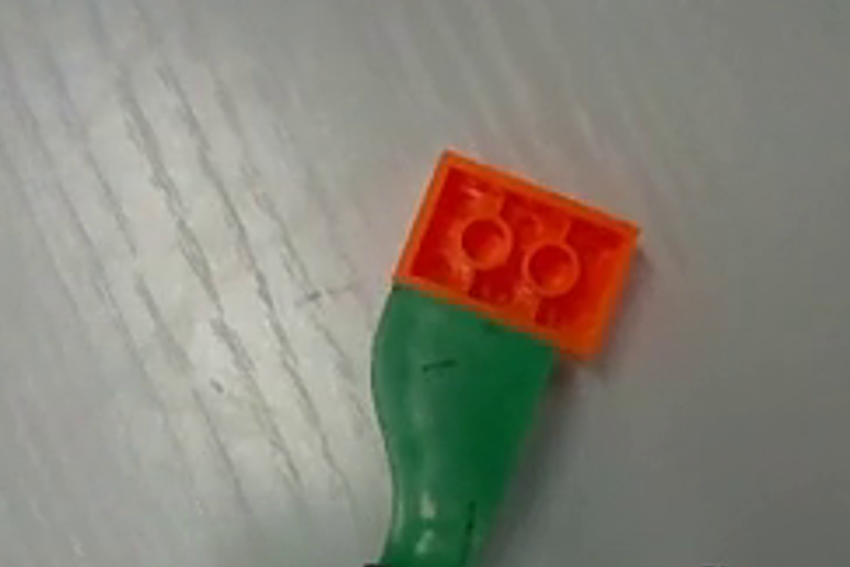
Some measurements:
[request] How wide does the orange lego measure? Tell me briefly.
[reply] 0.015 m wide.
[request] distance camera the orange lego
Tell me briefly.
[reply] Its depth is about 0.157 m.
[request] So how long's the orange lego? Tell me briefly.
[reply] Best guess, 0.024 m.
